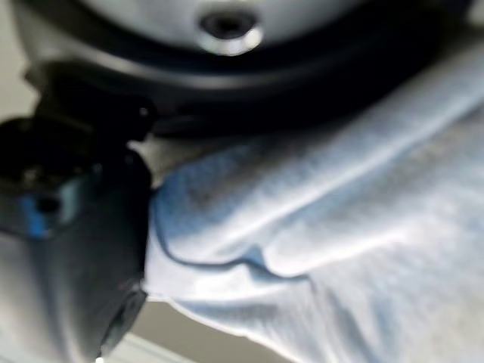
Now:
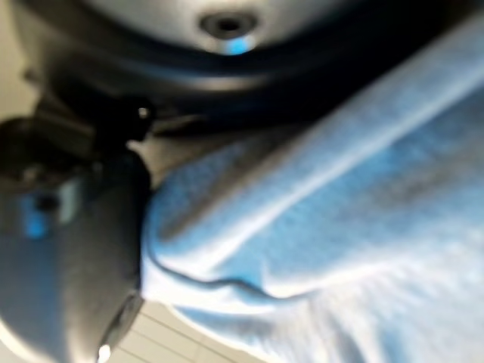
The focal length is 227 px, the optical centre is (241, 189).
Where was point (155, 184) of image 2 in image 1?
moved
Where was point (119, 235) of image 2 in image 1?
on the gripper
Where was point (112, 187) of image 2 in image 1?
on the gripper
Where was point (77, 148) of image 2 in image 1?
on the gripper
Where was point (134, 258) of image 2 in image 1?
on the gripper
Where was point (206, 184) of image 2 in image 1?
moved
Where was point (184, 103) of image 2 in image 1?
on the gripper
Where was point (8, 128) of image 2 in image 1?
on the gripper
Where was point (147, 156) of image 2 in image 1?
moved
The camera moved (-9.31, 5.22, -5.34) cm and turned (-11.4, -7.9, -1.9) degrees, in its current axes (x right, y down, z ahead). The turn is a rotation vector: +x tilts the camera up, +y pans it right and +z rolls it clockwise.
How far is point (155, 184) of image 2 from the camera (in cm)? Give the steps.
Match in image 1: it moved, so can't triangulate
Depth by eye: about 7.2 cm
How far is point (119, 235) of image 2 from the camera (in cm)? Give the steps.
Match in image 1: it moves with the camera, so can't triangulate
Depth by eye: about 6.3 cm
